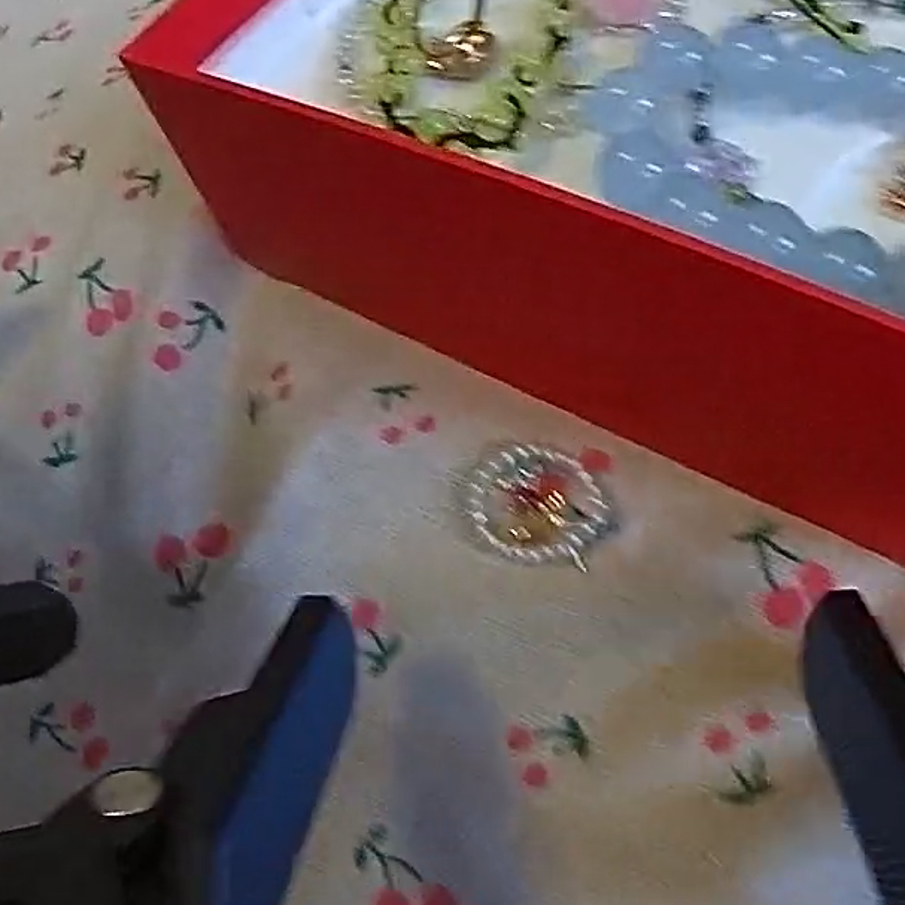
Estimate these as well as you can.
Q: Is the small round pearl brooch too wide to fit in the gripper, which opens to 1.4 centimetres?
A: Yes
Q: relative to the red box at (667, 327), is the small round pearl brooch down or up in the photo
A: down
